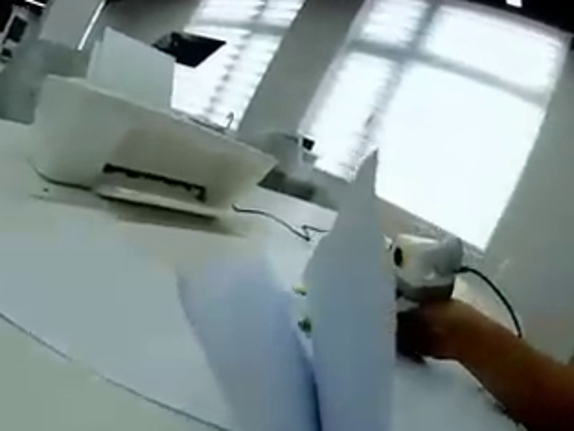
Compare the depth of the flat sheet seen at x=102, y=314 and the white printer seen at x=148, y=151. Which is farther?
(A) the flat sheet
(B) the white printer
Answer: (B) the white printer
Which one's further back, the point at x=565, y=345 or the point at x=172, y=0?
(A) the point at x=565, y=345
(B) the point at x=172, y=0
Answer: (B) the point at x=172, y=0
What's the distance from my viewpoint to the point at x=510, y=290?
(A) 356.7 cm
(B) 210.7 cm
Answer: (B) 210.7 cm
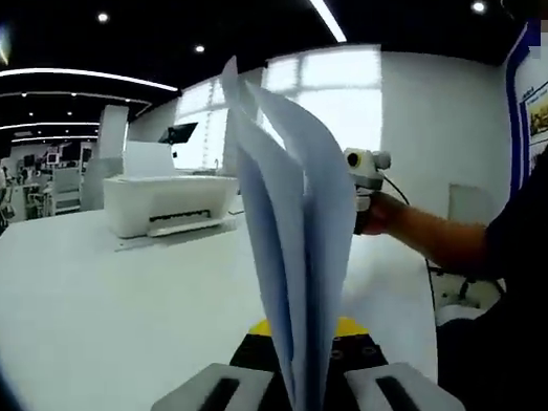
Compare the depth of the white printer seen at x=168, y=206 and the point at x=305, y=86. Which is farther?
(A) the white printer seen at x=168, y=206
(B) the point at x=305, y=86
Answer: (B) the point at x=305, y=86
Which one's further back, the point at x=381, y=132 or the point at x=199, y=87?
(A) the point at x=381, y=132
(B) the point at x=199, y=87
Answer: (B) the point at x=199, y=87
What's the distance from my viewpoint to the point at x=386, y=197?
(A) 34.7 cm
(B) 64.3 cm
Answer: (A) 34.7 cm
